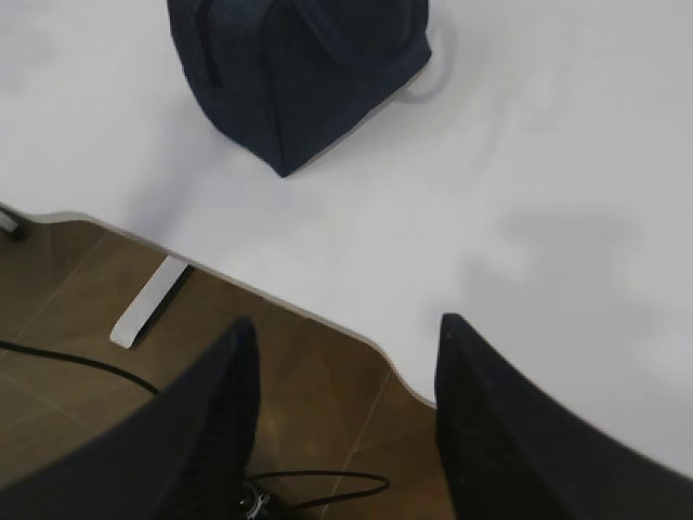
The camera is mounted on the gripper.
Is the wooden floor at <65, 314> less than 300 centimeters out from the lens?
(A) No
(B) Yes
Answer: B
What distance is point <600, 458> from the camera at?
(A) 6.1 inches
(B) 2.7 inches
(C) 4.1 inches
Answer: B
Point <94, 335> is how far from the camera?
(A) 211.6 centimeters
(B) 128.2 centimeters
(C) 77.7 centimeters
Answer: B
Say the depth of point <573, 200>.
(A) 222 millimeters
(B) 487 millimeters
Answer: B
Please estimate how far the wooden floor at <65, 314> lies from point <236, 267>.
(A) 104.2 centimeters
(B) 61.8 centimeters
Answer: A
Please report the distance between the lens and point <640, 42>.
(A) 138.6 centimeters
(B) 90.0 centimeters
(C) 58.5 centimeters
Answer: C
